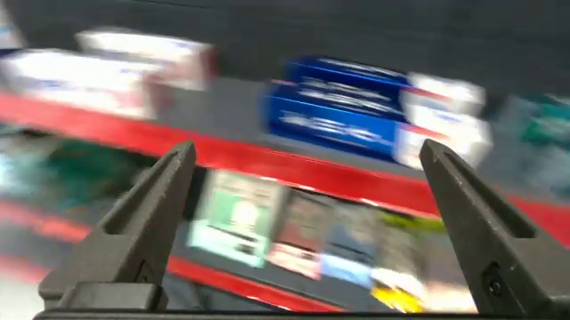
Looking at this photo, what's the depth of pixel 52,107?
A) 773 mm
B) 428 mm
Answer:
B
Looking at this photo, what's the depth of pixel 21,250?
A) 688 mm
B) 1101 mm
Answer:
B
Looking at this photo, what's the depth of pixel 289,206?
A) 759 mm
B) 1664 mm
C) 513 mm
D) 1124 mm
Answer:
A
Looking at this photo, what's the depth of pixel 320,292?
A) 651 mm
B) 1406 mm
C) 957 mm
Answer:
A
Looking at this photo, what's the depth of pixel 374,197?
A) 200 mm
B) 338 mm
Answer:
B
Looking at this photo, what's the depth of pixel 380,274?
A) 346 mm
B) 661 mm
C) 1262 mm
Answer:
B
